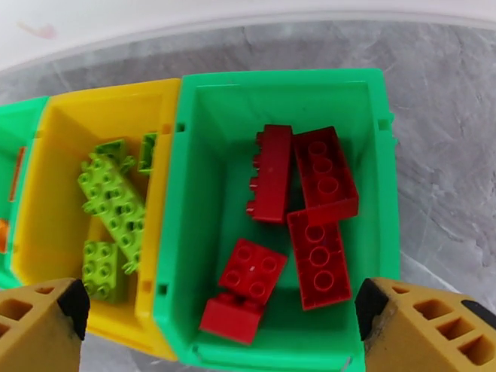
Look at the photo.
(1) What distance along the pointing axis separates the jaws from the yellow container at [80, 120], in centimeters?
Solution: 16.7 cm.
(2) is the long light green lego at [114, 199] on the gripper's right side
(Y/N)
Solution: N.
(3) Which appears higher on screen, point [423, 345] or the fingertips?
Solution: The fingertips.
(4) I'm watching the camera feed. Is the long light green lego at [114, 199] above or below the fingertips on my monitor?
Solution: Above.
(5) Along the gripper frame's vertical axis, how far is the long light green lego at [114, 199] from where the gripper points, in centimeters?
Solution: Down 5.3 cm.
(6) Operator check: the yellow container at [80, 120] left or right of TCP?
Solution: Left.
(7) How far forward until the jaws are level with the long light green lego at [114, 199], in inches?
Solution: 4.8 in.
